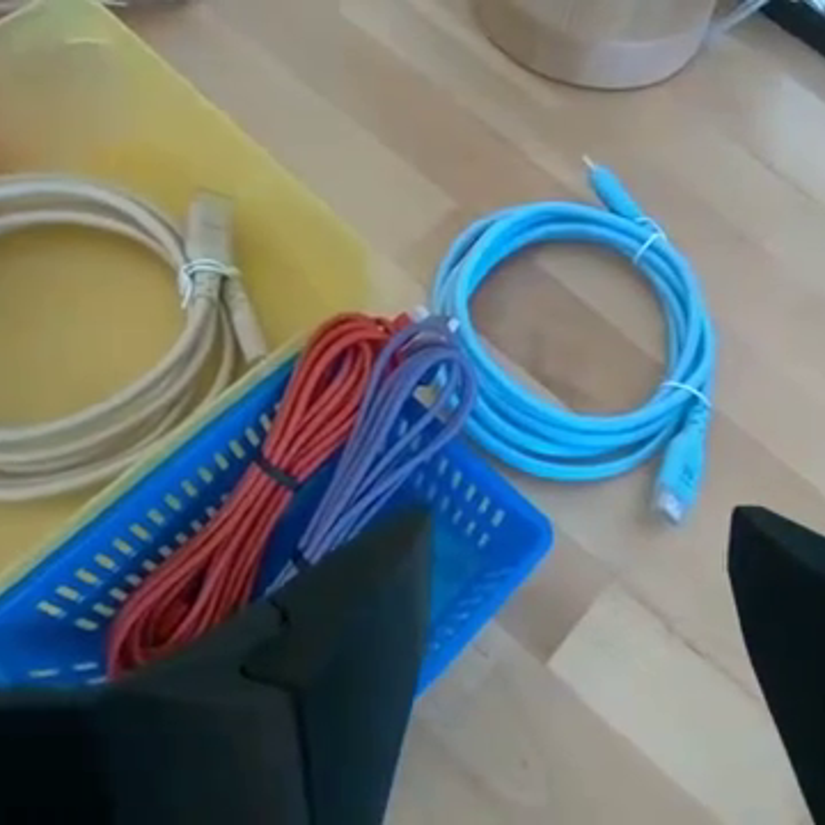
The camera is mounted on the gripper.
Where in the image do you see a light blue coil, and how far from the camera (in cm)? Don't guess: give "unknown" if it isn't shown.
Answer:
(578, 344), 35 cm
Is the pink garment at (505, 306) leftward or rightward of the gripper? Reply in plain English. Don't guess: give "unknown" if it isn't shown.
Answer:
unknown
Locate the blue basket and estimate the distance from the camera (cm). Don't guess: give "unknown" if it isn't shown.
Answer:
(475, 539), 30 cm
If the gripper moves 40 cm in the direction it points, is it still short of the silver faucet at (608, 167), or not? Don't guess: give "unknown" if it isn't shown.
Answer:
unknown
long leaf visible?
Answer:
No.
